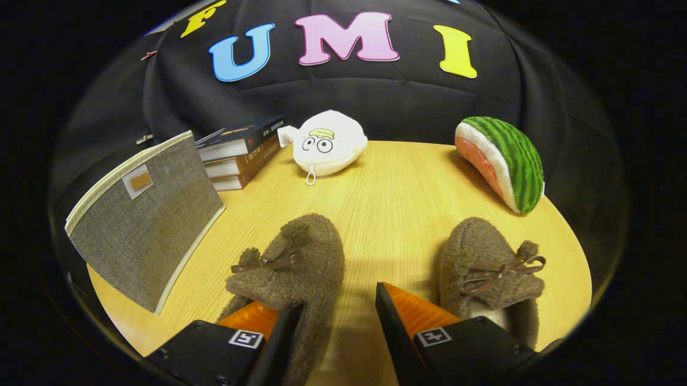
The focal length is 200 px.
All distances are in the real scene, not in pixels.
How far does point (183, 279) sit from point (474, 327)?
1.013 feet

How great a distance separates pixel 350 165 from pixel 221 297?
0.372 meters

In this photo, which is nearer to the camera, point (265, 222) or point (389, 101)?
point (265, 222)

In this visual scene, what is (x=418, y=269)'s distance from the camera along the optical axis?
0.191 meters

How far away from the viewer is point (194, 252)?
0.725 feet

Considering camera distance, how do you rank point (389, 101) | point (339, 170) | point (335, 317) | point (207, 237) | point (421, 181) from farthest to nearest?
1. point (389, 101)
2. point (339, 170)
3. point (421, 181)
4. point (207, 237)
5. point (335, 317)

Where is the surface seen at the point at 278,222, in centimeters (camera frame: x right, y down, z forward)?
(-9.6, 4.9, 27.7)

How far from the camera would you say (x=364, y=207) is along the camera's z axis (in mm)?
297

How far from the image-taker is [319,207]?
0.306 m

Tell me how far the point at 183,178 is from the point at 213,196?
0.075 m

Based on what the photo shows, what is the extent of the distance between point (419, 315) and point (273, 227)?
0.777ft

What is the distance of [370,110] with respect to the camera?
65.0 centimetres

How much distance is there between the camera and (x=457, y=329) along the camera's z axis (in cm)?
5.6

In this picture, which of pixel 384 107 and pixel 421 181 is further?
pixel 384 107

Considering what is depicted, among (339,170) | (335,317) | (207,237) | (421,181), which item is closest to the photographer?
(335,317)

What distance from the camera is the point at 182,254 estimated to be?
0.654 feet

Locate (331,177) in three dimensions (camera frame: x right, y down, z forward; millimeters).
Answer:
(-24, -35, 390)

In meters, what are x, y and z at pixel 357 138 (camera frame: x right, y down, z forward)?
(0.027, -0.127, 0.386)

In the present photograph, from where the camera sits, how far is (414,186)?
34.5cm

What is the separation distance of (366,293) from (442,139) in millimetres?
717

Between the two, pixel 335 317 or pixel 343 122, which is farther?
pixel 343 122

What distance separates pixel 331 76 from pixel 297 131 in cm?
37.5

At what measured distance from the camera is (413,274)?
0.186m
